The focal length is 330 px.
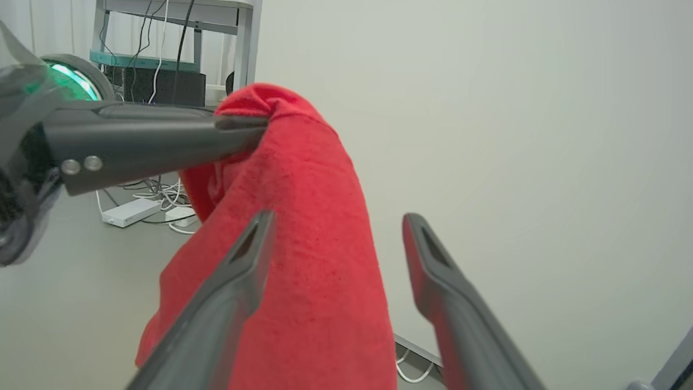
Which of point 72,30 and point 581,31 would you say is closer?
point 581,31

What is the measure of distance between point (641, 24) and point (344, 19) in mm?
493

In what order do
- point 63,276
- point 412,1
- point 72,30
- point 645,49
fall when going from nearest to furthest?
point 645,49 → point 412,1 → point 63,276 → point 72,30

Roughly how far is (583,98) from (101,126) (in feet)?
2.026

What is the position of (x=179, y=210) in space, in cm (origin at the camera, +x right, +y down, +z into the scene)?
(-65.0, 6.1, 123.4)

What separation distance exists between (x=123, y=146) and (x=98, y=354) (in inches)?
31.21

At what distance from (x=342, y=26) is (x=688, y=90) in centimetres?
57.8

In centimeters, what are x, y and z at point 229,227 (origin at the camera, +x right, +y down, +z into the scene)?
(-4.3, 1.2, 11.7)

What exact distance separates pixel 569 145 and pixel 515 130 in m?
0.087

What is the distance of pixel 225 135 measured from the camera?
4.56 inches

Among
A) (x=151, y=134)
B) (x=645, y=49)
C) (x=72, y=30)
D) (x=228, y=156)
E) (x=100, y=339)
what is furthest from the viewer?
(x=72, y=30)

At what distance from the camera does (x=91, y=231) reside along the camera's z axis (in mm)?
1042

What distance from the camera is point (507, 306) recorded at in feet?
2.060

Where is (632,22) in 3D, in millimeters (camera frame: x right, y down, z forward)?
(411, -248, 454)

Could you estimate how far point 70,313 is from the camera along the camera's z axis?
72.1cm

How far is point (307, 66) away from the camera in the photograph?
0.733 m

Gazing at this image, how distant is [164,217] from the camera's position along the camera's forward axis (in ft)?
3.978

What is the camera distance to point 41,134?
0.088 meters

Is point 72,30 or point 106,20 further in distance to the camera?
point 72,30

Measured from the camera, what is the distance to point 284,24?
0.738 metres

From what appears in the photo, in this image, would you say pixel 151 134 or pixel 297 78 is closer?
pixel 151 134

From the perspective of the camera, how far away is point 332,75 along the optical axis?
706 mm

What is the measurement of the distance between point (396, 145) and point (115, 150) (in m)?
0.605
